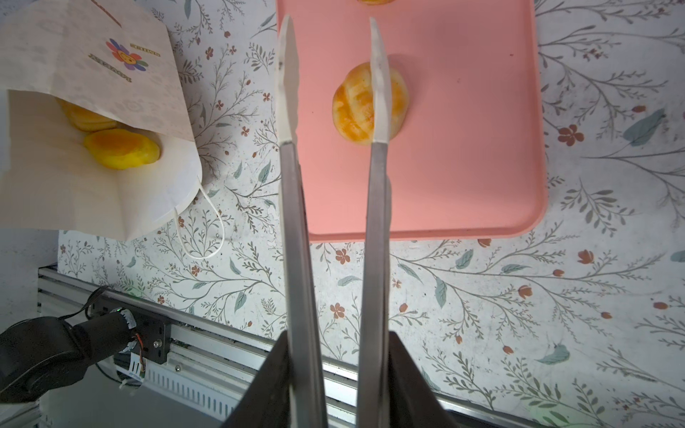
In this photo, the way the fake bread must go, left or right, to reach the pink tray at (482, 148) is right.
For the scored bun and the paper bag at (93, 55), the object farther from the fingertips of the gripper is the paper bag.
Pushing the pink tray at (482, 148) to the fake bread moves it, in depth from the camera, farther
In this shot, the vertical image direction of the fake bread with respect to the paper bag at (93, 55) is down.
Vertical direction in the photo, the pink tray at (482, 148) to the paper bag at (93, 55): up.
